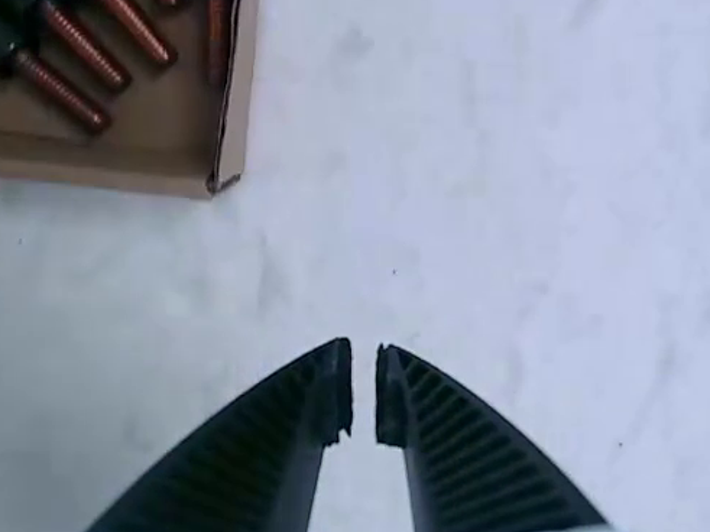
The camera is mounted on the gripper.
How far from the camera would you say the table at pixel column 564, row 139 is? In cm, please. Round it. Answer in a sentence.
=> I'd estimate 20 centimetres.
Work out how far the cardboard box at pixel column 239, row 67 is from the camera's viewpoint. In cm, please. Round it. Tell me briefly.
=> 18 centimetres from the camera.
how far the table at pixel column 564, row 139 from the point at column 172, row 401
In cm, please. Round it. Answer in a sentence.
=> I'd say 16 centimetres.
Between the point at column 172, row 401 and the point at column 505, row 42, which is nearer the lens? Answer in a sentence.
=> The point at column 505, row 42 is the nearer one.
